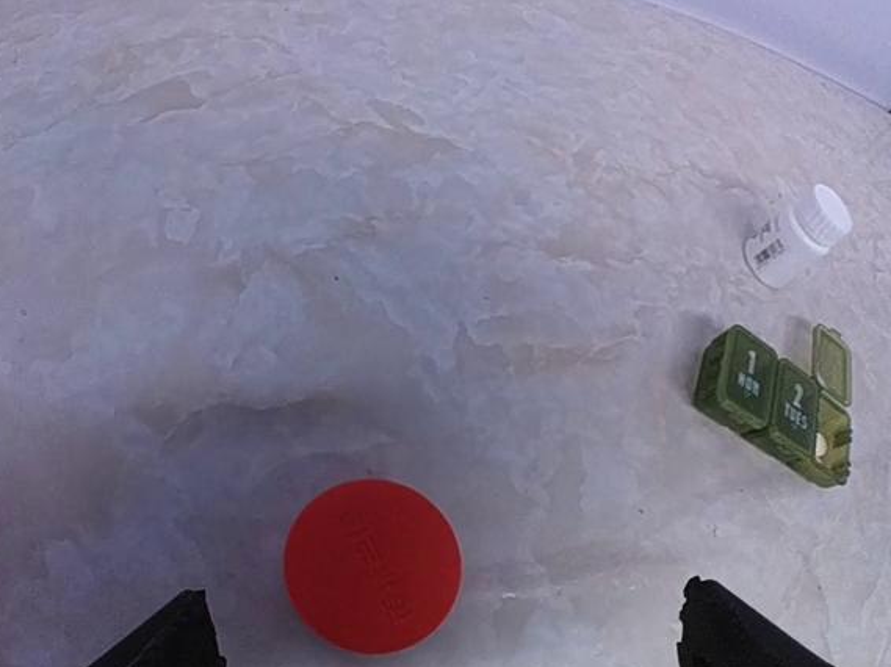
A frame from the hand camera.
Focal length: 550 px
1. If a scanner swept across the photo starting from its left edge, which would it reach first, the small white bottle at x=800, y=235 or the round red cap at x=371, y=553?
(A) the round red cap
(B) the small white bottle
A
2. If you trim the photo inward from its left edge, which gets cut off first, the small white bottle at x=800, y=235 or the round red cap at x=371, y=553?
(A) the small white bottle
(B) the round red cap
B
3. First claim: the round red cap at x=371, y=553 is closer to the camera than the small white bottle at x=800, y=235. Second claim: the small white bottle at x=800, y=235 is closer to the camera than the round red cap at x=371, y=553. Which should be accepted, the second claim or the first claim?
(A) the second claim
(B) the first claim
B
4. If the only one of the small white bottle at x=800, y=235 and the round red cap at x=371, y=553 left unmoved is the one nearest the lens, is the round red cap at x=371, y=553 left unmoved?
(A) no
(B) yes
B
